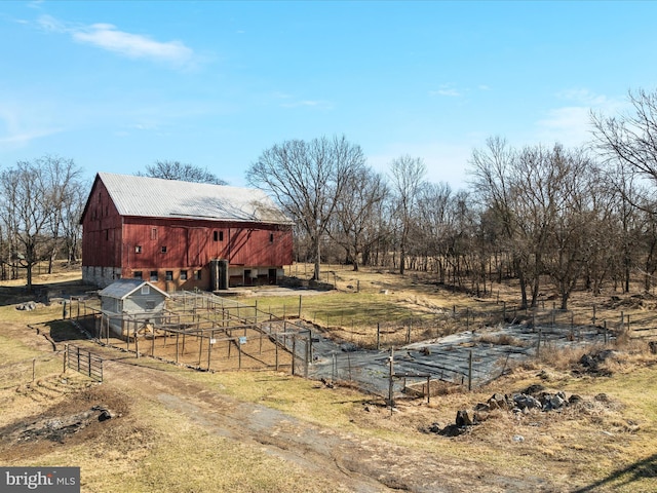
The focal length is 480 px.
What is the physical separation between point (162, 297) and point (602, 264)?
137 ft

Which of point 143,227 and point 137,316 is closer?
point 137,316

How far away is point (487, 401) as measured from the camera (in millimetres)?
17219

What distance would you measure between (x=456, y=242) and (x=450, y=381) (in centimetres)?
4219

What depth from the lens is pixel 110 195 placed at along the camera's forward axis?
4644cm

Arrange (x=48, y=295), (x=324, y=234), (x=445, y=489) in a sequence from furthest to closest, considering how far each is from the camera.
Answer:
(x=324, y=234), (x=48, y=295), (x=445, y=489)

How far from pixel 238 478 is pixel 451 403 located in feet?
30.9

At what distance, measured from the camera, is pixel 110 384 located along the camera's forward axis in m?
19.5

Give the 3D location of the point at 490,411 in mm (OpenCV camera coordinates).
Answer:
(5205, 5304, 15562)

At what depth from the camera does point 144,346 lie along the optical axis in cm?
2816

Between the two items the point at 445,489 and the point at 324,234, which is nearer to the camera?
the point at 445,489

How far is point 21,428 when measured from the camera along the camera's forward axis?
1634cm

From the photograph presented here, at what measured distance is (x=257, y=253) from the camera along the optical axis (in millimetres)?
53219

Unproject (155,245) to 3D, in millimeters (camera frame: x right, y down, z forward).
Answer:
(-16416, -49, 45875)

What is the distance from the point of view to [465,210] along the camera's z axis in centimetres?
7500

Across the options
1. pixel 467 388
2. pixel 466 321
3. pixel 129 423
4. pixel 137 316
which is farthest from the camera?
pixel 466 321

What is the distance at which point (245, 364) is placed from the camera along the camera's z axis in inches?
966

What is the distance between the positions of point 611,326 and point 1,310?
45.7 meters

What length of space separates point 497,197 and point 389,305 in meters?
15.3

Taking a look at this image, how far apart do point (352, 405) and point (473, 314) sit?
2434cm

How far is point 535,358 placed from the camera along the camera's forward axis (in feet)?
77.7

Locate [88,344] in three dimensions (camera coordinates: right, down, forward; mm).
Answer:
(-13822, 5653, 27875)

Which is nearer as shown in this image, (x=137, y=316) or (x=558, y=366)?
(x=558, y=366)
